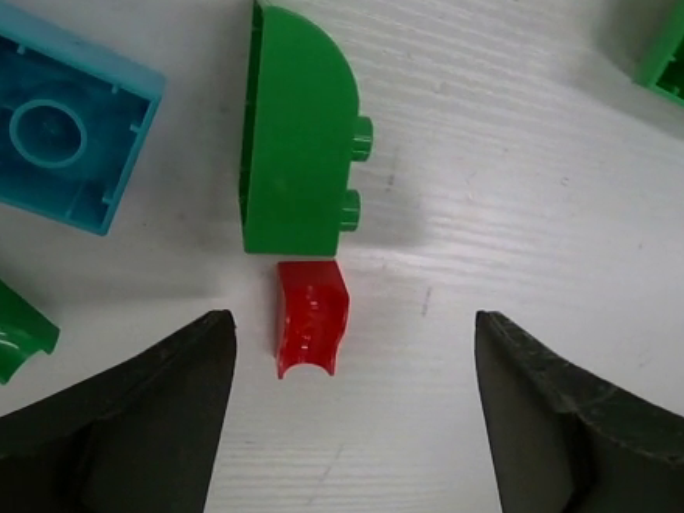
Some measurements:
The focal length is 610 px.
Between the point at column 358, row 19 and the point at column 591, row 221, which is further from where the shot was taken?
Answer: the point at column 591, row 221
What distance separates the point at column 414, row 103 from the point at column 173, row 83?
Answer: 56 mm
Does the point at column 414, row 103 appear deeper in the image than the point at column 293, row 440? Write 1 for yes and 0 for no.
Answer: 0
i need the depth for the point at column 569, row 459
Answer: 76 mm
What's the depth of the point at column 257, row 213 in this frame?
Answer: 121 mm
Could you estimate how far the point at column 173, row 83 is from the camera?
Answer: 136 mm
